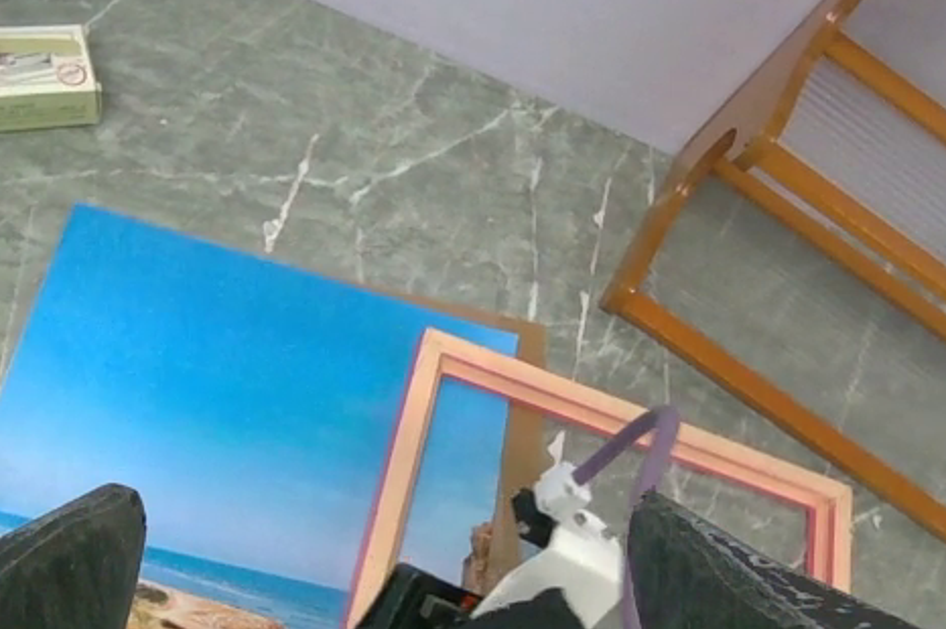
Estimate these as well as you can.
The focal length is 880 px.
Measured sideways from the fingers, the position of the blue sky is 12.3 cm left.
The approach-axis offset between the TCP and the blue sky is 26.6 cm.
